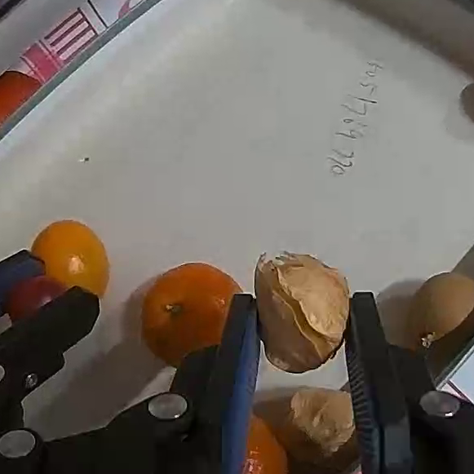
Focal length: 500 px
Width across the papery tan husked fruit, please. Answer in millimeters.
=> In reality, the papery tan husked fruit is 20 millimetres wide.
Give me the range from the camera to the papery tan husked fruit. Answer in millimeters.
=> In camera coordinates, the papery tan husked fruit has a depth of 105 millimetres.
